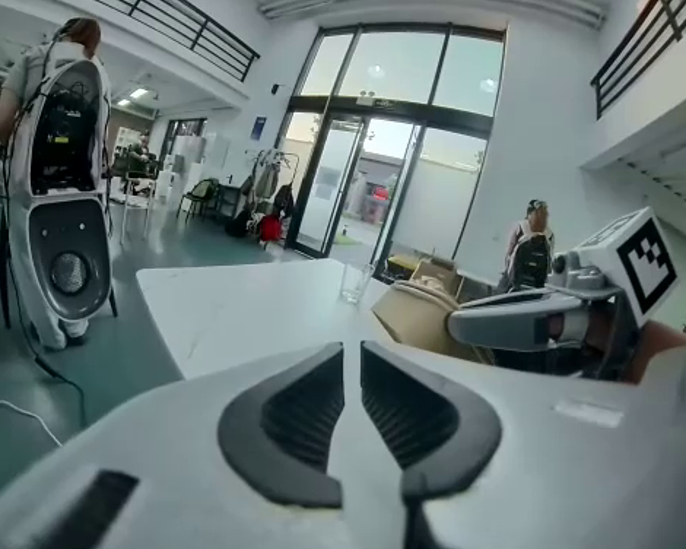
The spot at column 222, row 85 — depth, in m? Just the number. Answer: 3.0
Distance of the spot at column 365, row 272 from the lens, in m? Just the number. Answer: 0.6
Along the viewing direction, how far away is the spot at column 260, row 56, in m? Just the number. Answer: 3.2
Estimate depth: the spot at column 353, row 386. (in m) Just the number. Answer: 0.3
What's the straight distance from the spot at column 222, row 85 over to the spot at column 365, row 272, in m? Just the number. Answer: 4.9
